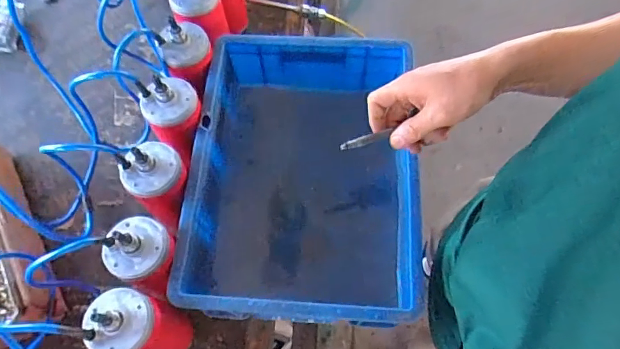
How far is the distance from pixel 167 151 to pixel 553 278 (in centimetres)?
44.1

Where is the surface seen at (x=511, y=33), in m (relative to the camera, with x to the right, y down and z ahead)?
(1.127, -0.789, 2.434)

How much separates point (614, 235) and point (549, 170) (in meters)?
0.099

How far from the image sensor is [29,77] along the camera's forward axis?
32.07 inches

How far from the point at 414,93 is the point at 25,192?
643mm

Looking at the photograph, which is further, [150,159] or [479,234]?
[150,159]

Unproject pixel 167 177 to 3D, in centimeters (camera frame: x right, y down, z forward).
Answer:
(-17.7, 0.4, 54.2)

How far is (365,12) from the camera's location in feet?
6.008

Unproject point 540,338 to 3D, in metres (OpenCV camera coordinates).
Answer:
(0.167, 0.119, 0.313)

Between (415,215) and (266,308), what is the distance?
0.713ft

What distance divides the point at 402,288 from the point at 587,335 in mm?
268

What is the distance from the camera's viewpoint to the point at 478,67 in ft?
1.453

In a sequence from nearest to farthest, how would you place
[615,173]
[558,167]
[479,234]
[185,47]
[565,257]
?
[615,173] < [565,257] < [558,167] < [479,234] < [185,47]

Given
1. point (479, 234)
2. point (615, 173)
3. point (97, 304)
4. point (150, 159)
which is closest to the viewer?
point (615, 173)

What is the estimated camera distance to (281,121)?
759 millimetres

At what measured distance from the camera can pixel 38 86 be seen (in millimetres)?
810

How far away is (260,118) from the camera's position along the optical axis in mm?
746

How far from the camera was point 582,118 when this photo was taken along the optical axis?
0.330 meters

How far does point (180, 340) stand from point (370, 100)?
16.55 inches

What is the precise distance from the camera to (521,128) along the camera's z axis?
141.0 centimetres

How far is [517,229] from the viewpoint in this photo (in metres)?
0.360

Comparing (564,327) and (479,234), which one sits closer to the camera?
(564,327)

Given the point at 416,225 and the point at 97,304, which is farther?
the point at 416,225
